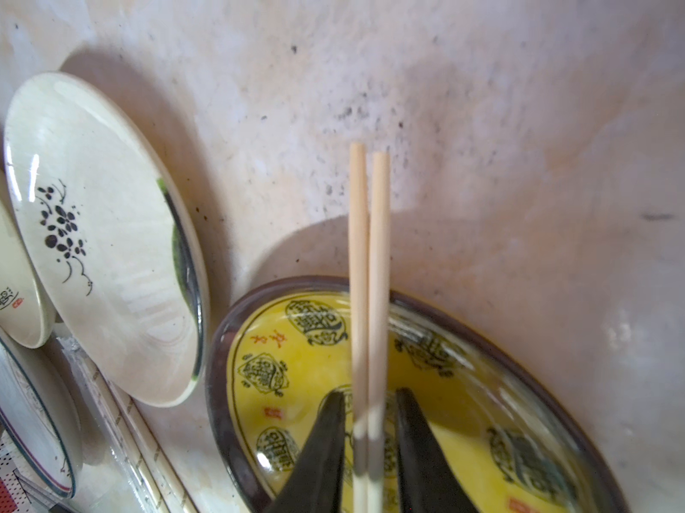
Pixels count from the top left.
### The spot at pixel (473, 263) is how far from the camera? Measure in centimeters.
8.1 cm.

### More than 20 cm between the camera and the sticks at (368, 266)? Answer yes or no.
No.

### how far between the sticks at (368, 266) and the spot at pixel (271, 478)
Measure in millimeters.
128 mm.

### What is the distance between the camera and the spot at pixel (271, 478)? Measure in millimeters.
151 mm.

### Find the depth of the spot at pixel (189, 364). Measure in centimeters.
15.6 cm.

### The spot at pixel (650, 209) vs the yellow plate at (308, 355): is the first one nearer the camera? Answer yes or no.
Yes.

